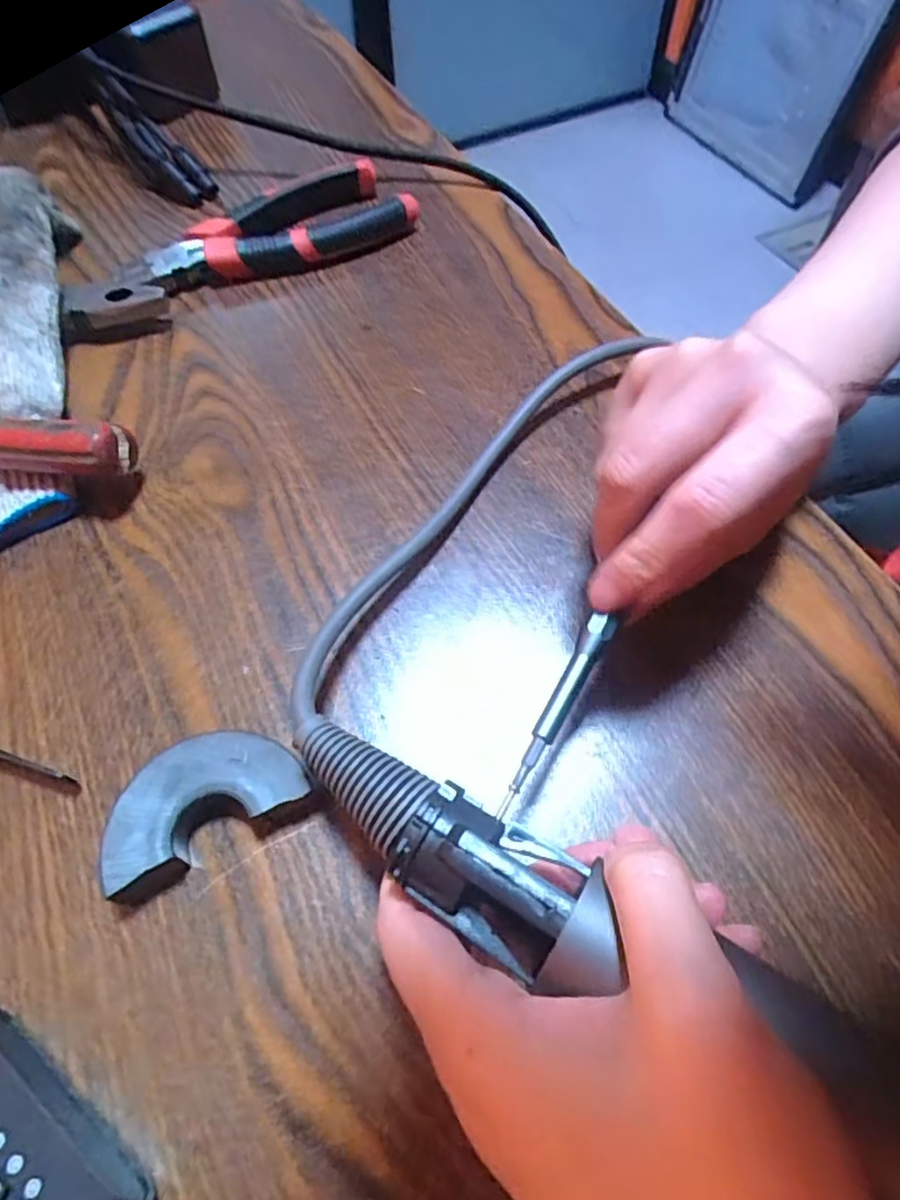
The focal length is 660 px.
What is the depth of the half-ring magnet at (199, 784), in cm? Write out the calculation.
Edge pixels: (101, 890), (301, 762)
Real size parallel to the image plane ≈ 7.3 cm
Size in pixels = √((301 − 101)² + (890 − 762)²) = 237 px
Distance = focal length × real size / size in pixels = 660 × 7.3 / 237 = 20.3 cm
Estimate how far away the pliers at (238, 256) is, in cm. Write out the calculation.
Edge pixels: (60, 314), (413, 196)
Real size parallel to the image plane ≈ 19.2 cm
Size in pixels = √((413 − 60)² + (314 − 196)²) = 372 px
Distance = focal length × real size / size in pixels = 660 × 19.2 / 372 = 34.1 cm
